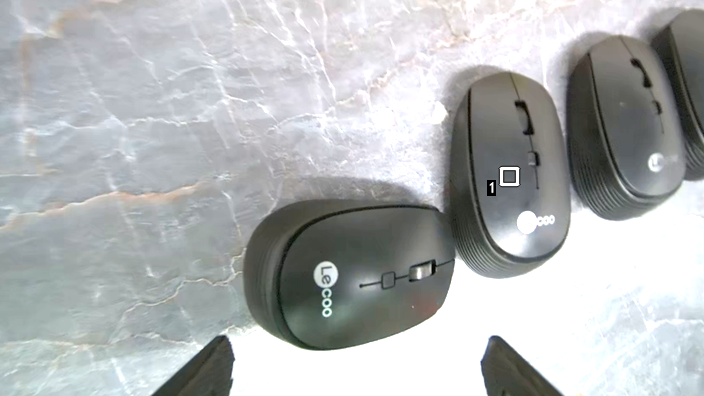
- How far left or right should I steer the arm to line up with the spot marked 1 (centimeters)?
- Right 7.0 cm
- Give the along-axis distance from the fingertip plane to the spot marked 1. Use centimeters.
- 5.6 cm
